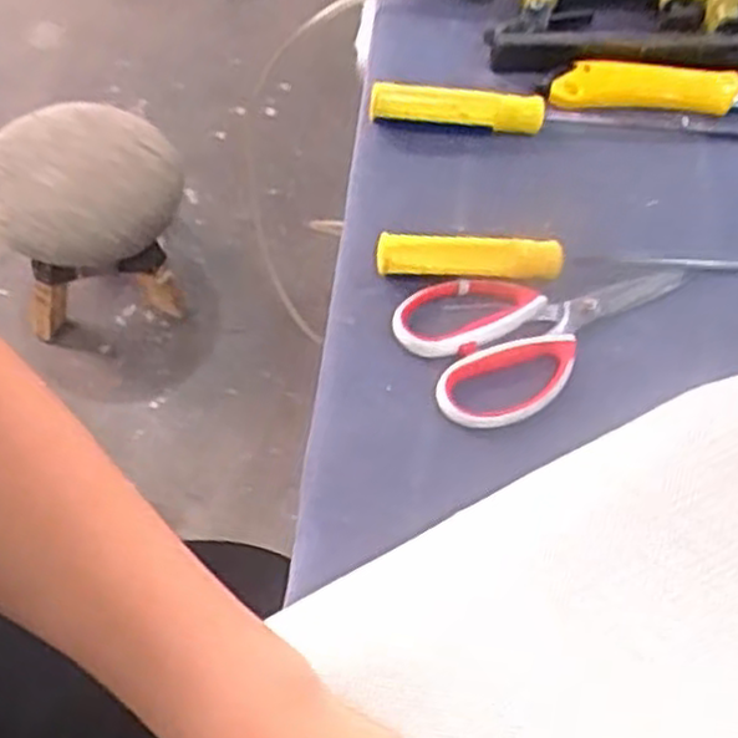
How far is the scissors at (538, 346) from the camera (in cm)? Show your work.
Opposite edges: (401, 302), (677, 289)
Real size parallel to the image plane ≈ 16.6 cm
Apparent size = sqrt((677 - 401)^2 + (302 - 289)^2) = 276 px
Focal length ≈ 910 px
Distance from the camera = focal length * real size / apparent size = 910 * 16.6 / 276 = 54.7 cm
